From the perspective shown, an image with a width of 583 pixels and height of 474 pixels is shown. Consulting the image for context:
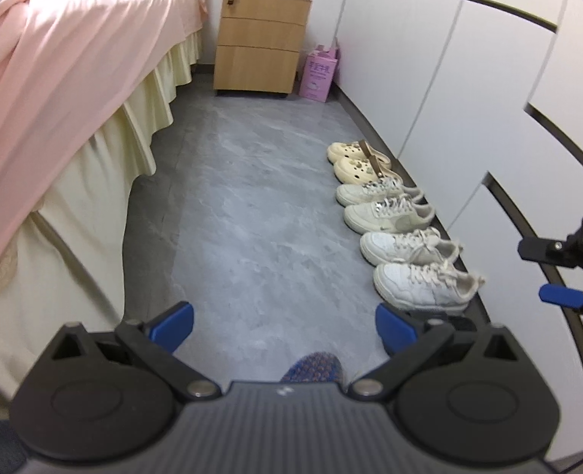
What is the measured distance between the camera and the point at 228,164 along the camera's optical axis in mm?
892

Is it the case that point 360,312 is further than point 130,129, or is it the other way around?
point 360,312

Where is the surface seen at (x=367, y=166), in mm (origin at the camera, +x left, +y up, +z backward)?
(-254, 236, -904)

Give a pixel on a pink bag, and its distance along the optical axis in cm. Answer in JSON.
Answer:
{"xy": [320, 76], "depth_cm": 134.3}

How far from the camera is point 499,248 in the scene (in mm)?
539

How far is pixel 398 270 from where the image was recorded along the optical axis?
637mm

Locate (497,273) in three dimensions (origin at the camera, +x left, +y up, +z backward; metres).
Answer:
(-0.498, -0.087, -0.542)

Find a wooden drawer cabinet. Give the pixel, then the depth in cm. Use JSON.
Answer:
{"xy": [261, 43], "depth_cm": 108.4}

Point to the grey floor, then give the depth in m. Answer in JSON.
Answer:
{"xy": [259, 222], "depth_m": 0.743}

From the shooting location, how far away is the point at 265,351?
52.3 cm

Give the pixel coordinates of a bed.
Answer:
(53, 112)

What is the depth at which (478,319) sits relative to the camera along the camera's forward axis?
60.4cm

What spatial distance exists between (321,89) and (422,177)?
884 millimetres

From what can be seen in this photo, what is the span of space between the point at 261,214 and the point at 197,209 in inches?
6.94

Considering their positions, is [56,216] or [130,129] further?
[130,129]

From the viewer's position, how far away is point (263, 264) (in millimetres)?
658

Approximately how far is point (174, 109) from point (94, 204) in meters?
0.968

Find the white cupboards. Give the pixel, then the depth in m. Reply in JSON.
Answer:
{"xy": [461, 101], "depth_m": 0.616}

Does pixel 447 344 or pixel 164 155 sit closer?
pixel 447 344

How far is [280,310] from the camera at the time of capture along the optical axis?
588 millimetres

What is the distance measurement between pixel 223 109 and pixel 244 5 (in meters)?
0.517

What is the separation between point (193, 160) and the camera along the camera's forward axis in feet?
2.864
